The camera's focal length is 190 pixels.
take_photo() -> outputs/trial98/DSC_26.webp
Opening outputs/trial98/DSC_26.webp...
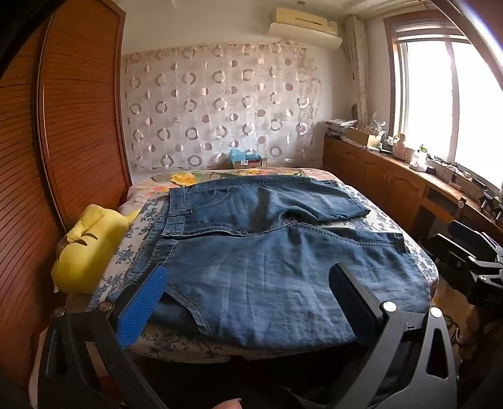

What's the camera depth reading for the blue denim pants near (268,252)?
approximately 0.305 m
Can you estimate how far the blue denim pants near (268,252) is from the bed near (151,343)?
approximately 0.223 m
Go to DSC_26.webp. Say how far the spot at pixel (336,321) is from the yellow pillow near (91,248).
approximately 0.597 m
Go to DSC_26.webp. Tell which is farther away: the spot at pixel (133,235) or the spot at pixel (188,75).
the spot at pixel (188,75)
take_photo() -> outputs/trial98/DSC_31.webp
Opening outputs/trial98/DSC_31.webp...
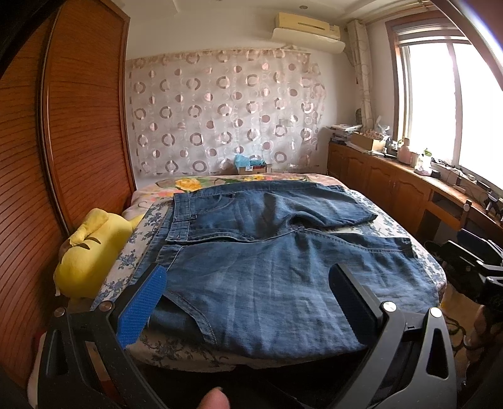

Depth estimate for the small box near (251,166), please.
approximately 2.026 m
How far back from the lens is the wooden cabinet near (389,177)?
approximately 1.267 m
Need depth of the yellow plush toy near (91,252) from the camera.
approximately 0.406 m
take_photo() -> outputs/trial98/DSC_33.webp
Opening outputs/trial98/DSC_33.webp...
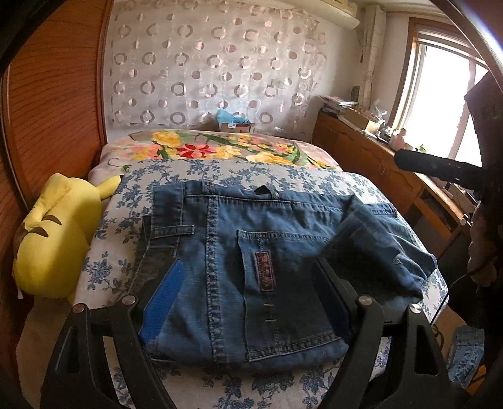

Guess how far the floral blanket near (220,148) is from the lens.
approximately 1.112 m
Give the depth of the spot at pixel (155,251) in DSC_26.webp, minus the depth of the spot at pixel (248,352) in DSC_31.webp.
0.152 m
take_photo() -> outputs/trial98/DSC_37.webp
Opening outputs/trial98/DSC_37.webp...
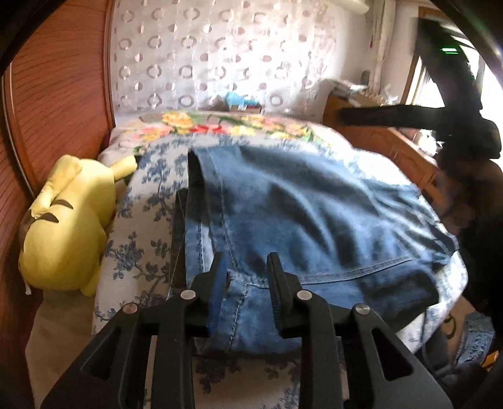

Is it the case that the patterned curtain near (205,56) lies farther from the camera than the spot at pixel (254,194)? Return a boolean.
true
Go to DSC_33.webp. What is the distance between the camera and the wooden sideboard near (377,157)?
approximately 1.296 m
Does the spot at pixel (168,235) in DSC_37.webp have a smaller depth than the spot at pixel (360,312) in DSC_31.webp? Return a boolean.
false
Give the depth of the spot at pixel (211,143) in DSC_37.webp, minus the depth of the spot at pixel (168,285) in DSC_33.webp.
0.275 m
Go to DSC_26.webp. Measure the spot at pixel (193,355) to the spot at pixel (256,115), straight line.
approximately 2.171 m
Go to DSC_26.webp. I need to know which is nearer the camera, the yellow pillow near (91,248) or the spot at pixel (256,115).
the yellow pillow near (91,248)
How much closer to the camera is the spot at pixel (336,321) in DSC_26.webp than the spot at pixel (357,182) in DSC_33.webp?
0.297 m
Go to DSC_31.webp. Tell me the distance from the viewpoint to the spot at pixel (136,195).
approximately 1.083 m
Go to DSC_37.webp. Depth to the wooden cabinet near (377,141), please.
approximately 1.331 m
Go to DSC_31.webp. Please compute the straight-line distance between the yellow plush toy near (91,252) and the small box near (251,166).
approximately 1.787 m
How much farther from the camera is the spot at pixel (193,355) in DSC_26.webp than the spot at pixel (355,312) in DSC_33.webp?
0.127 m
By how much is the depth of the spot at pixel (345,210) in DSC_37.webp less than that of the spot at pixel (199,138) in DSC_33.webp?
0.956 m
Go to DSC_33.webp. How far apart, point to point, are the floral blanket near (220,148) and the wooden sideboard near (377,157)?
approximately 1.256 m
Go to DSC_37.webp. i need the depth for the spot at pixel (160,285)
approximately 0.159 m
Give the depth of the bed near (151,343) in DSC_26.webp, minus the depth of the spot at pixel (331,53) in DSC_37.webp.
-1.255 m
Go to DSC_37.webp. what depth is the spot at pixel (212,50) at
approximately 1.343 m
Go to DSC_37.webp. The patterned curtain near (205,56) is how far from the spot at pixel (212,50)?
approximately 0.098 m
